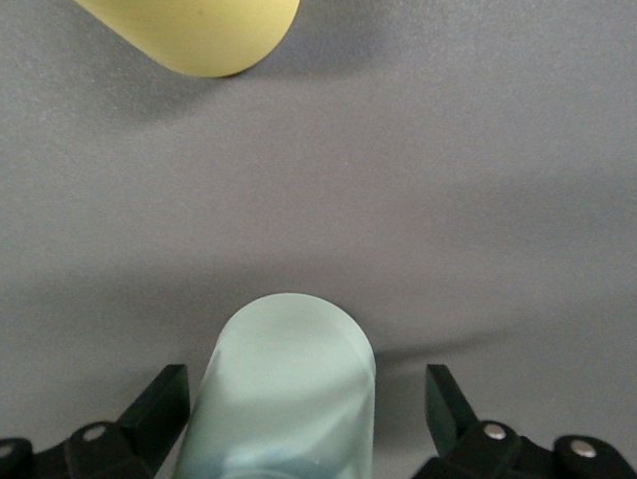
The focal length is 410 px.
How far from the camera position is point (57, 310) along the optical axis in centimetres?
18.4

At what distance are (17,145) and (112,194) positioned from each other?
0.04 m

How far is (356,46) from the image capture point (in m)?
0.16

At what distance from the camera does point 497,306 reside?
0.593 ft

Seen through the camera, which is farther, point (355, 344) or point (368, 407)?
point (355, 344)

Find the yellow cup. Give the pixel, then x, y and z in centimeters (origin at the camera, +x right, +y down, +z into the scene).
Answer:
[196, 27], at (-3.5, -6.1, 11.6)

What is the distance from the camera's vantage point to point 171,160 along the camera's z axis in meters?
0.17

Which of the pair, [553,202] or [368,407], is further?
[553,202]

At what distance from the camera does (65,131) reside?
0.17 m

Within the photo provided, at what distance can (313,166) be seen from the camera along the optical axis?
6.61 inches

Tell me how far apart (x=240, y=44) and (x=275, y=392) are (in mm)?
114

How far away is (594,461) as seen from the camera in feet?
0.29

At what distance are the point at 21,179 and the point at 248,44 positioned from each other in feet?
0.37

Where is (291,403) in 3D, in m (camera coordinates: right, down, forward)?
(-0.008, 0.049, 0.120)

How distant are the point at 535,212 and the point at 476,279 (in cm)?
3.8

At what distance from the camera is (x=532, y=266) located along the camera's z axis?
176 millimetres

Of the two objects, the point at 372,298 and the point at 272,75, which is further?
the point at 372,298

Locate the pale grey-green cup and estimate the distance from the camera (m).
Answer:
(291, 392), 0.124 m

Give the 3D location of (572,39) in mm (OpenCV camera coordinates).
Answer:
(100, -79, 155)
